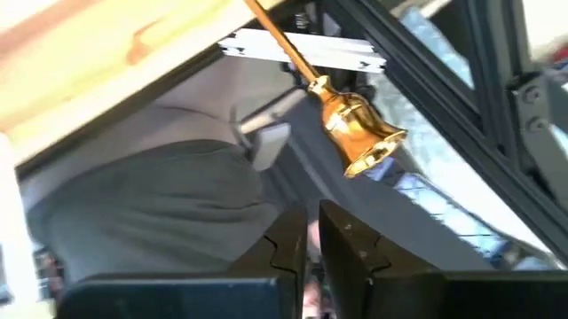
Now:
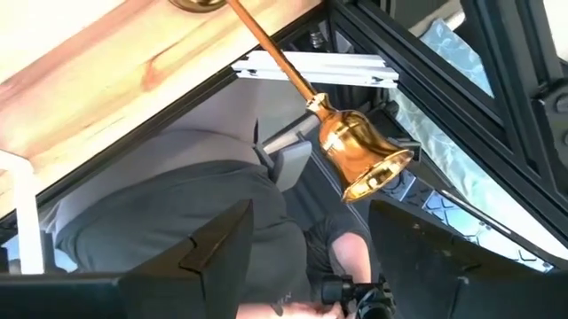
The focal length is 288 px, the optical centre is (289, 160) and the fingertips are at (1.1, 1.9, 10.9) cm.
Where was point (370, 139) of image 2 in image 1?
[371, 121]
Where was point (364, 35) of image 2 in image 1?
[353, 20]
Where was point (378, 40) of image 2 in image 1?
[368, 25]
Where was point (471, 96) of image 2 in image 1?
[451, 84]
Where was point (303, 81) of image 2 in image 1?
[306, 63]
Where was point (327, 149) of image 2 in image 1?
[330, 129]
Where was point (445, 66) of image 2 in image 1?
[429, 55]
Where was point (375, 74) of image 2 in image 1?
[364, 59]
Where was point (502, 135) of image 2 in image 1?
[478, 121]
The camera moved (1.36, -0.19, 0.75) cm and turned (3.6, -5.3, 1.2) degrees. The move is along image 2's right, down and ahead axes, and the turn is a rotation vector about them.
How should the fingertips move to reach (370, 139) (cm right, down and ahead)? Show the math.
Match in image 1: (371, 121)
Lens distortion: small
Corrected for the turn = (371, 121) rotated by (-3.6, 5.3, -1.2) degrees = (399, 136)
Parallax in x = 399 - 370 = 29 px
Pixels from centre = 399 - 289 = 110 px
Depth = (focal length * move right - pixels from centre * move ahead) / parallax = (288 * 1.36 - 110 * 0.75) / 29 = (391.68 - 82.5) / 29 = 309.18 / 29 = 10.7 cm
Right of the camera = (x - centre x) * depth / focal length = (370 - 289) * 10.7 / 288 = 3.0 cm
Down from the camera = (y - centre y) * depth / focal length = (139 - 160) * 10.7 / 288 = -0.8 cm
From the fingertips = (right, down, depth) - fingertips = (3.0, -0.8, 10.7) - (1.1, 1.9, 10.9) = (1.9, -2.7, -0.2) cm
Is that point where the fingertips would close? no
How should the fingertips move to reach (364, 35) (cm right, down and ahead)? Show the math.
Match in image 1: (353, 20)
Lens distortion: small
Corrected for the turn = (353, 20) rotated by (-3.6, 5.3, -1.2) degrees = (377, 37)
Parallax in x = 377 - 364 = 13 px
Pixels from centre = 377 - 289 = 88 px
Depth = (focal length * move right - pixels from centre * move ahead) / parallax = (288 * 1.36 - 88 * 0.75) / 13 = (391.68 - 66) / 13 = 325.68 / 13 = 25.1 cm
Right of the camera = (x - centre x) * depth / focal length = (364 - 289) * 25.1 / 288 = 6.5 cm
Down from the camera = (y - centre y) * depth / focal length = (35 - 160) * 25.1 / 288 = -10.9 cm
From the fingertips = (right, down, depth) - fingertips = (6.5, -10.9, 25.1) - (1.1, 1.9, 10.9) = (5.4, -12.8, 14.2) cm
Is that point where the fingertips would close? no
